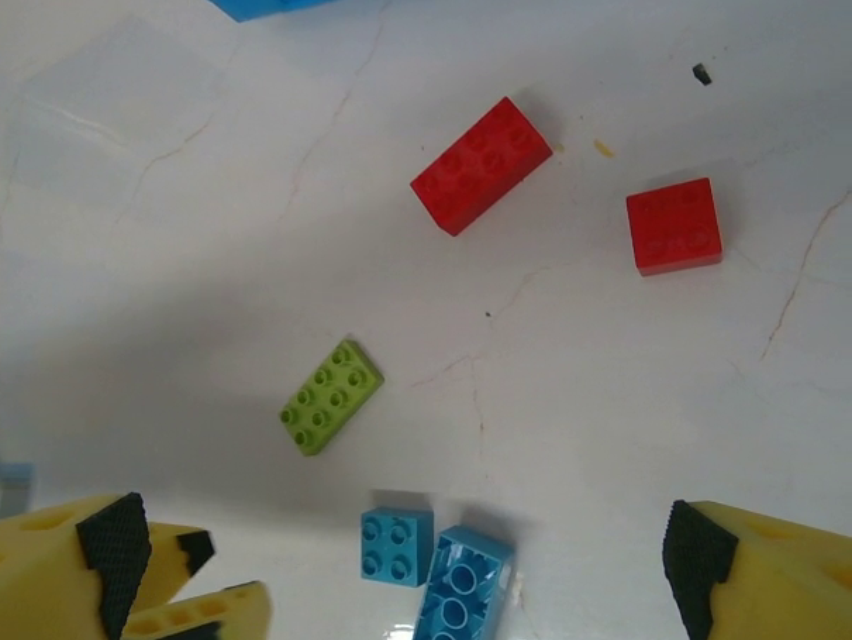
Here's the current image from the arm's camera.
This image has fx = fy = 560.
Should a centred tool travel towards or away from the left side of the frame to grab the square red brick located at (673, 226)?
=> away from
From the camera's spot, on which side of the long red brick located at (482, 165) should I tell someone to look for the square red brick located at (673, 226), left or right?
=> right
